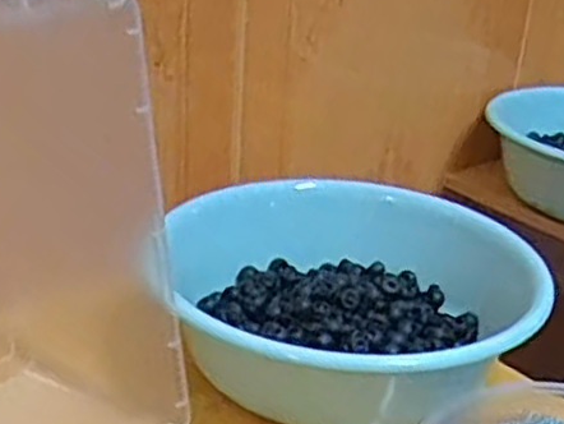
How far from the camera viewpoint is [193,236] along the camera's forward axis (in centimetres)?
76.7

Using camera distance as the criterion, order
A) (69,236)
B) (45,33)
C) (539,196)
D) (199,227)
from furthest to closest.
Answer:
(539,196) → (199,227) → (69,236) → (45,33)

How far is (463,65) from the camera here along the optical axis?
1.213m

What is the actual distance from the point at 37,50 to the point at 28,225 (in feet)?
0.421

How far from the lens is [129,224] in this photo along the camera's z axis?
66.2 centimetres

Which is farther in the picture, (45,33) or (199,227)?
(199,227)

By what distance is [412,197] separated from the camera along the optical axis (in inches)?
31.17

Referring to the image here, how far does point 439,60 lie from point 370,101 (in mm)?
113

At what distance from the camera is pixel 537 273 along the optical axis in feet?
2.237

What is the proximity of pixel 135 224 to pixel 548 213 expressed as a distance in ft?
1.707

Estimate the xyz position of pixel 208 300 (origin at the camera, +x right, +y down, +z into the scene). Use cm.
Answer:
(-5.9, 7.2, 73.4)

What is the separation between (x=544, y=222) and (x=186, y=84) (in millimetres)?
440

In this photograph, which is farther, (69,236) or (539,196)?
(539,196)

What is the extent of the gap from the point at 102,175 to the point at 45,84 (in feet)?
0.237

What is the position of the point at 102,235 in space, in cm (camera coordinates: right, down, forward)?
(-12.9, 1.8, 66.8)

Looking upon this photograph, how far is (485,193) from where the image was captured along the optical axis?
3.503ft

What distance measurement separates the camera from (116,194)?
0.653 m

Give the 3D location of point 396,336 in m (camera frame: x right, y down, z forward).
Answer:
(0.086, 0.094, 0.675)

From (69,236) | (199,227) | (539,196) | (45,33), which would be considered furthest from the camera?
(539,196)

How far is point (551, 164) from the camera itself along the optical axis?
933mm

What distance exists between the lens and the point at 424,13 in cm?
113.8

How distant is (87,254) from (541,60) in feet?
2.671

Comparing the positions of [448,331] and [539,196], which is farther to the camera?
[539,196]
